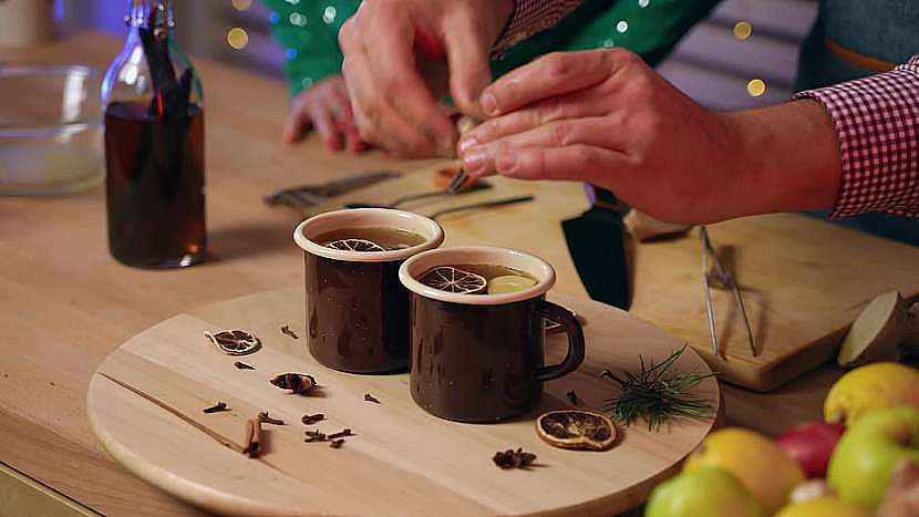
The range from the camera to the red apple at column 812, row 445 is 85.3 centimetres.
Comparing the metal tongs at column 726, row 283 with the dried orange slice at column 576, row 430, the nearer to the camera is the dried orange slice.
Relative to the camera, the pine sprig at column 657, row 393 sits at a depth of 107.2 centimetres.
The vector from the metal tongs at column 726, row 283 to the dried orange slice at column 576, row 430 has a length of 28.3 centimetres.
